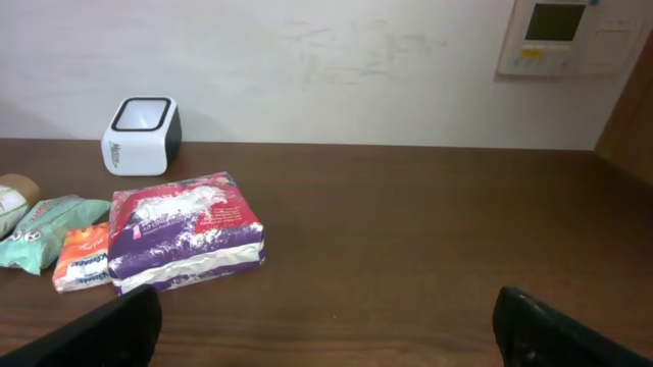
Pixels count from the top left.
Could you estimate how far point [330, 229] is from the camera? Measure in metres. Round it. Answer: Measured from the camera, point [330, 229] is 0.40 m away.
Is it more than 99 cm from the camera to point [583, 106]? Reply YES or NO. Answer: NO
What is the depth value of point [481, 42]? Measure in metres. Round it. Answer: In this image, the depth of point [481, 42] is roughly 0.53 m.
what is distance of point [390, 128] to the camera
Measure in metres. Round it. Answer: Point [390, 128] appears at a camera distance of 0.61 m.
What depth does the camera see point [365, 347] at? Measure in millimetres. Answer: Point [365, 347] has a depth from the camera of 265 mm.
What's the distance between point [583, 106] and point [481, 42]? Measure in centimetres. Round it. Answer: In the real scene, point [583, 106] and point [481, 42] are separated by 23 cm, point to point.
